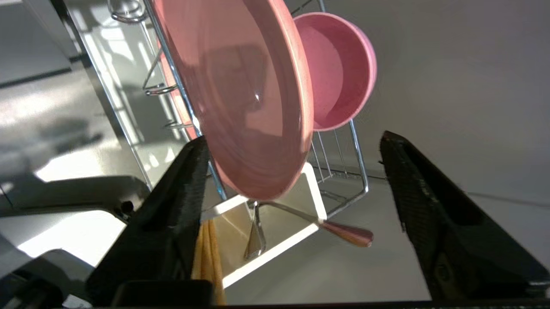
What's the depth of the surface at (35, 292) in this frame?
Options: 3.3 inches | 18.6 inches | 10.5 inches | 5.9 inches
18.6 inches

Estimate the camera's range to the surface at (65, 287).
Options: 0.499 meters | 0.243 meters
0.499 meters

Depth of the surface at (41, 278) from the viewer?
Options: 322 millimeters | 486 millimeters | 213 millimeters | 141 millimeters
486 millimeters

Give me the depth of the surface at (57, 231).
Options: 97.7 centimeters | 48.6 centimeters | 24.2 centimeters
48.6 centimeters

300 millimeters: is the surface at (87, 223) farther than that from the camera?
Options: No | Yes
Yes

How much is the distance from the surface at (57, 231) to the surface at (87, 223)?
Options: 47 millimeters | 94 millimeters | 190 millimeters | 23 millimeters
47 millimeters

